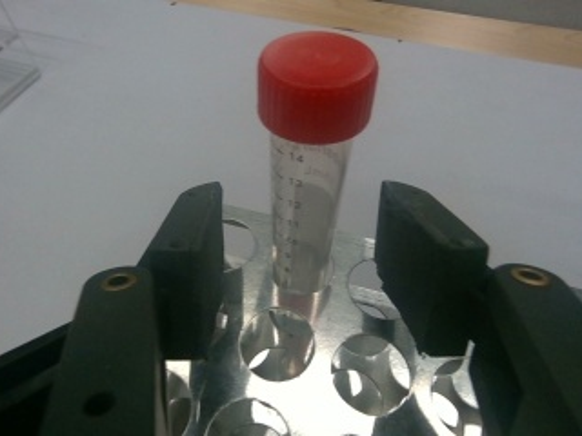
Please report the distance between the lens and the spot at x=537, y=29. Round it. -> It's roughly 37cm from the lens.
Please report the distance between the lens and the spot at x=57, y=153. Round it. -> It's roughly 24cm from the lens.
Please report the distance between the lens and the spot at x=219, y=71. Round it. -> It's roughly 29cm from the lens.
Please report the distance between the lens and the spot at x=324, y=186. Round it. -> It's roughly 8cm from the lens.
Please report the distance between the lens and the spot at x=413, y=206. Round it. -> It's roughly 9cm from the lens.
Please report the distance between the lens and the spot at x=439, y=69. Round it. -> It's roughly 30cm from the lens.
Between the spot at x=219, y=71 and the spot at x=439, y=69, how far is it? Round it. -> That's roughly 16cm.
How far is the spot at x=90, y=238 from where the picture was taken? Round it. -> About 20cm.
